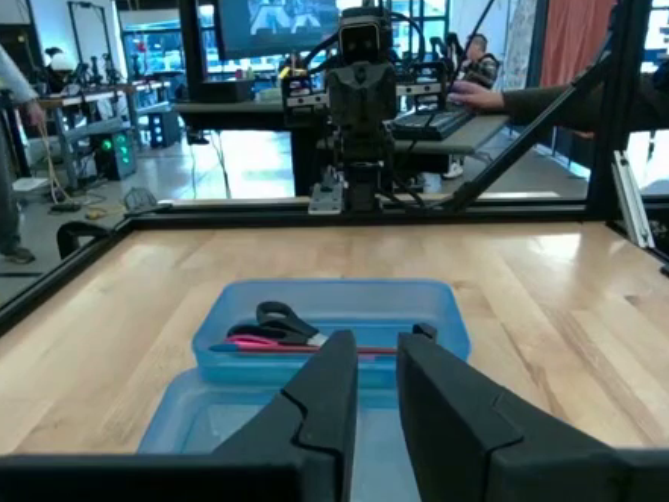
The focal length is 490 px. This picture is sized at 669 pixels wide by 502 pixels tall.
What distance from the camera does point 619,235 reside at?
2.284 feet

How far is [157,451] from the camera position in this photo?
308 millimetres

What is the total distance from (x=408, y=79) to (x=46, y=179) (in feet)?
14.03

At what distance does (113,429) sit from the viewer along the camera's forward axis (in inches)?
14.23

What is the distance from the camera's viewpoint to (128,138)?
435.9 centimetres

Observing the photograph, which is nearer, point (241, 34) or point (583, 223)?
point (583, 223)

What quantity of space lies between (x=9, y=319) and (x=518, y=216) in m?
0.69

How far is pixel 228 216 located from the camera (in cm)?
80.7

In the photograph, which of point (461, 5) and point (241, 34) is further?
point (461, 5)

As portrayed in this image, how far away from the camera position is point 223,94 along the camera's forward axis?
1.26 m

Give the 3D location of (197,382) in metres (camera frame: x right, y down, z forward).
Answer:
(-0.101, 0.098, 0.360)

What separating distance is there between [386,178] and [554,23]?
11.419 feet

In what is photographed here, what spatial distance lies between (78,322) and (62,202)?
398.6 cm

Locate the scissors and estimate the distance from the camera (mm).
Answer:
[282, 322], 461 mm

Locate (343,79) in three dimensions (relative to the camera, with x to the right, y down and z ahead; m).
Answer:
(0.009, -0.187, 0.539)

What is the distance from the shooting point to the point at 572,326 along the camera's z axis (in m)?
0.47

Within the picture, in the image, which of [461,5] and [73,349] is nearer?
[73,349]

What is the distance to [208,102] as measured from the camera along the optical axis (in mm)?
1268
